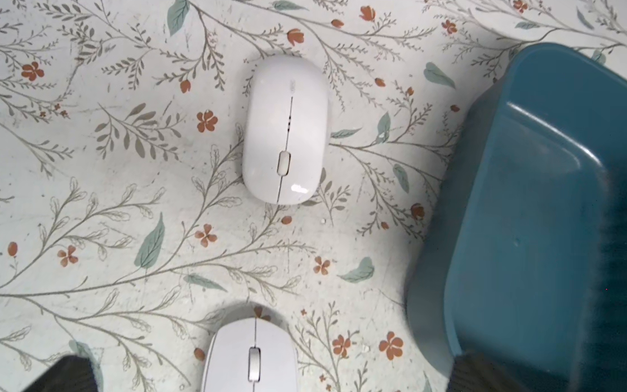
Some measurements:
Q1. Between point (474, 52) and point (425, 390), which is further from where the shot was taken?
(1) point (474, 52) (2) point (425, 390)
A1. (1)

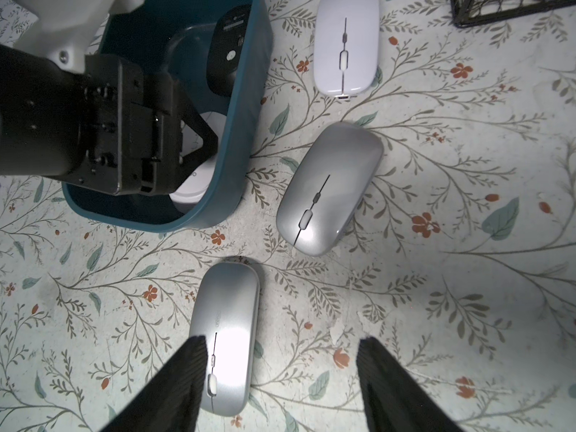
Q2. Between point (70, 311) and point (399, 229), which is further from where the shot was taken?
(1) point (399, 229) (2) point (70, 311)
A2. (2)

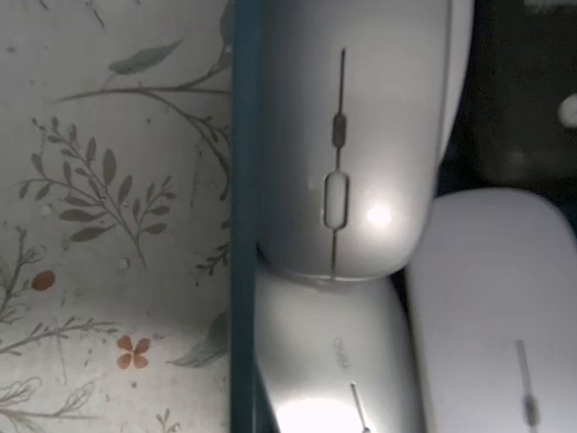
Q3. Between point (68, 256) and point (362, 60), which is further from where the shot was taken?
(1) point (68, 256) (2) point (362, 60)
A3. (1)

